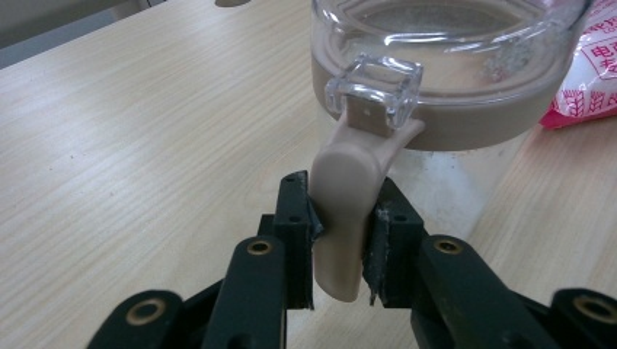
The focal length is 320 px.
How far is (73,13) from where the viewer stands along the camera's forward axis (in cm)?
128.5

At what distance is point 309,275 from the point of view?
78 mm

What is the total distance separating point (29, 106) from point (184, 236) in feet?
0.710

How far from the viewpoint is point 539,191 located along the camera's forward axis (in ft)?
0.549

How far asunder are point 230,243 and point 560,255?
0.518 feet

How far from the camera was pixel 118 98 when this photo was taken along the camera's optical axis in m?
0.264

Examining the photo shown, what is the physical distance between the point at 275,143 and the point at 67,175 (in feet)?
0.459

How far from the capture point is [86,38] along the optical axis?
0.350 m

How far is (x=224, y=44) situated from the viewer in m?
0.310

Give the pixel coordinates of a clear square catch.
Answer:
(374, 86)

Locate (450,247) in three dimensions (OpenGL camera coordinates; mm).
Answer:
(32, -17, -71)

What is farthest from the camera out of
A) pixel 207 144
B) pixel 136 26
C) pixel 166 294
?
pixel 136 26

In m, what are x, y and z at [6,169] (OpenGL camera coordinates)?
(-0.209, 0.004, -0.217)

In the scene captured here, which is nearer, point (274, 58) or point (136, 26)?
point (274, 58)

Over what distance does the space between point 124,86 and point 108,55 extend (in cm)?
7.2

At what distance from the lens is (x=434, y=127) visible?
0.074 m

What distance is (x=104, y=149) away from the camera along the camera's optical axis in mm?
223

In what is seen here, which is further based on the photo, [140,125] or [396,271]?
[140,125]
